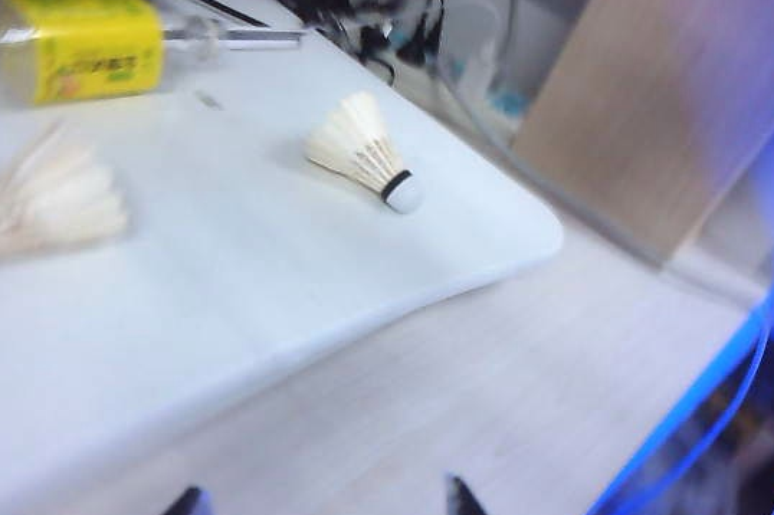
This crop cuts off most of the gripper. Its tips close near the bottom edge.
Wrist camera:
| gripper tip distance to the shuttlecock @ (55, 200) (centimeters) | 25.8 |
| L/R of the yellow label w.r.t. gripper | left |
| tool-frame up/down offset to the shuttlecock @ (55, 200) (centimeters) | down 5.1 |
